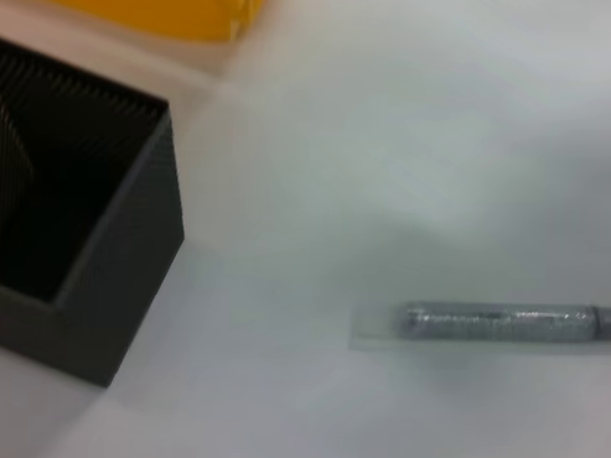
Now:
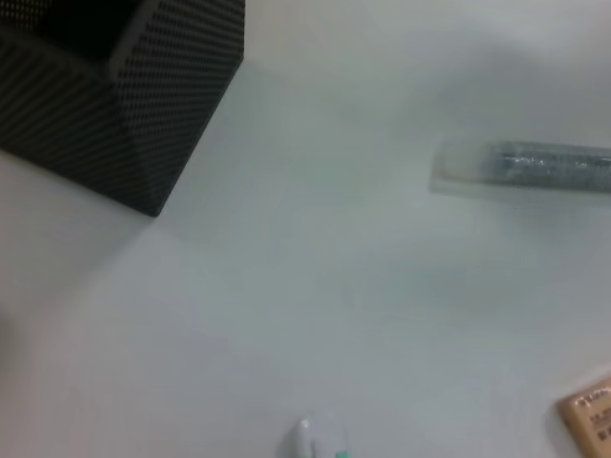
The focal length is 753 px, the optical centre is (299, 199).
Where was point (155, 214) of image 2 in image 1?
[107, 385]
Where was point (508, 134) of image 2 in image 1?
[415, 293]
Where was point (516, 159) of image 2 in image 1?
[420, 318]
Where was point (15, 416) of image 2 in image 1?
out of view
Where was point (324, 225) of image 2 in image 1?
[257, 386]
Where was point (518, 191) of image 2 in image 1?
[425, 344]
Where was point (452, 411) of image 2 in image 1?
out of view
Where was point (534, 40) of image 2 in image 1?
[433, 209]
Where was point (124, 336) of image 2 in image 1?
out of view
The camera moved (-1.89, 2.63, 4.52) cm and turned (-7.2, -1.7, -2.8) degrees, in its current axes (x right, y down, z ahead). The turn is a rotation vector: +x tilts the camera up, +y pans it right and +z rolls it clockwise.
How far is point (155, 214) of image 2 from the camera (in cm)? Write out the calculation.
Same point in image 1: (107, 385)
Lens distortion: small
With the camera's turn undone = (107, 385) rotated by (7.2, 1.7, 2.8) degrees = (128, 278)
Shift in y = 278 - 214 = 64 px
Pixels from centre = 278 - 199 = 79 px
Depth = (focal length * move down - pixels from centre * move ahead) / shift = (753 * 2.63 - 79 * 4.52) / 64 = (1980.39 - 357.08) / 64 = 1623.31 / 64 = 25.4 cm
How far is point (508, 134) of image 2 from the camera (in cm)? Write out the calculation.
Same point in image 1: (415, 293)
Lens distortion: small
With the camera's turn undone = (415, 293) rotated by (7.2, 1.7, 2.8) degrees = (435, 204)
Shift in x = 435 - 508 = -73 px
Pixels from centre = 435 - 299 = 136 px
Depth = (focal length * move right - pixels from centre * move ahead) / shift = (753 * (-1.89) - 136 * 4.52) / (-73) = (-1423.17 - 614.72) / (-73) = -2037.89 / (-73) = 27.9 cm
